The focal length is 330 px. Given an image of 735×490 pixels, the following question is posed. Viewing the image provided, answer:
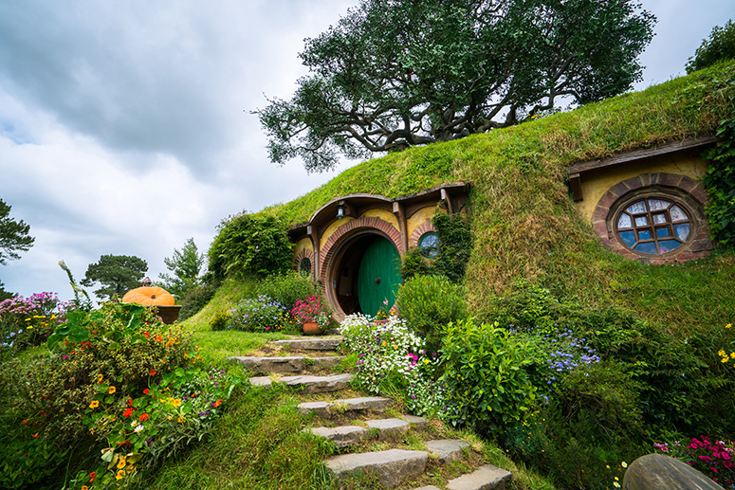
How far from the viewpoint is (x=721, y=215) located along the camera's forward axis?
4.80 metres

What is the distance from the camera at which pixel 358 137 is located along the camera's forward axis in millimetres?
13891

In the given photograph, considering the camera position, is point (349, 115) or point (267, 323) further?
point (349, 115)

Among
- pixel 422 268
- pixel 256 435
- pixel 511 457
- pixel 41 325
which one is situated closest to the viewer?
pixel 256 435

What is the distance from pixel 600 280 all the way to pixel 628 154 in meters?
2.18

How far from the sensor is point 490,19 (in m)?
11.5

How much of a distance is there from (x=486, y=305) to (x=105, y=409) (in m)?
4.92

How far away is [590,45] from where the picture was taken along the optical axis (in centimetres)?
1054

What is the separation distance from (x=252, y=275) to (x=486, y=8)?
12271 millimetres

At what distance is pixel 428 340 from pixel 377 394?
1.03 m

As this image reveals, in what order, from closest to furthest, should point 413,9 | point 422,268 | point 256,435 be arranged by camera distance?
1. point 256,435
2. point 422,268
3. point 413,9

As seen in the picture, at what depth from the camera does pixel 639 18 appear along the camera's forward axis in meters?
11.0

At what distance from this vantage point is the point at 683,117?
17.4 ft

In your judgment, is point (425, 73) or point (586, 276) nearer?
point (586, 276)

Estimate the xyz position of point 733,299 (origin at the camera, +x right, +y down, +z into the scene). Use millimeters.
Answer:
(4736, 712, 4289)

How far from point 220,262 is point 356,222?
5224mm

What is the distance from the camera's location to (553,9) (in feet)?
34.7

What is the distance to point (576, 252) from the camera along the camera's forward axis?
5496 millimetres

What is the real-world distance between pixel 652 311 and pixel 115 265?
34.4 m

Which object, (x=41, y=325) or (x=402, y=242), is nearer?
(x=41, y=325)

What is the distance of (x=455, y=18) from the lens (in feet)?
33.7

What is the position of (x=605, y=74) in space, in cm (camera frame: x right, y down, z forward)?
(834, -598, 1162)

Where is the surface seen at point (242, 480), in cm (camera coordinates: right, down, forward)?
(-88, 167, 234)
